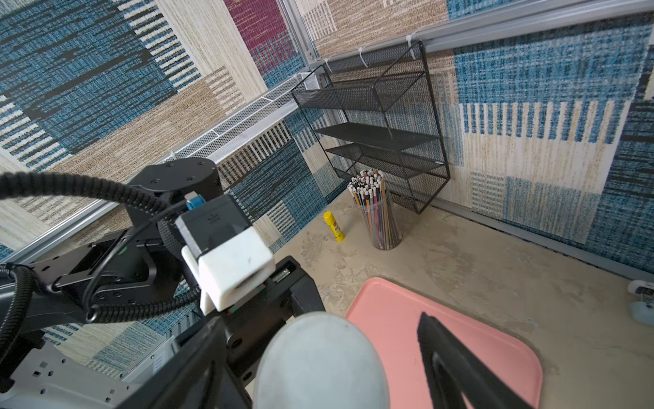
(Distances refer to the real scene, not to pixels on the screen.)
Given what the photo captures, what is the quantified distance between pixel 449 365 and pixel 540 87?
44.5 centimetres

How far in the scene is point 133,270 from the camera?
0.662ft

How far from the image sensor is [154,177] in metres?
0.191

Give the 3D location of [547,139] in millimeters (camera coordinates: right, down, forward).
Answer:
(369, -96, 376)

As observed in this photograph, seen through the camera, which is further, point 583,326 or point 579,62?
point 583,326

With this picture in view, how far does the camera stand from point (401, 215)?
650 mm

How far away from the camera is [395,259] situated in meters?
0.561

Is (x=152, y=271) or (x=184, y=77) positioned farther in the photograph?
(x=184, y=77)

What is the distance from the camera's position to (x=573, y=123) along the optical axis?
0.340 meters

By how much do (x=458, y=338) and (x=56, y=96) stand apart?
2.898 ft

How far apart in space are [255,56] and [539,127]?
2.151ft

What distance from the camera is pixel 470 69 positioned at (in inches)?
15.75

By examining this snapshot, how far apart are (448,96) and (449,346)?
504 millimetres

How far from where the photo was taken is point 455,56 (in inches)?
15.92

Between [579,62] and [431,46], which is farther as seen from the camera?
[431,46]

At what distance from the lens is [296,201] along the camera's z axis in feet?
2.752

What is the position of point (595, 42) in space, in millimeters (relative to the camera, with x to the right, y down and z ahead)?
(332, -181, 279)

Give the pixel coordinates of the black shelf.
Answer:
(383, 134)
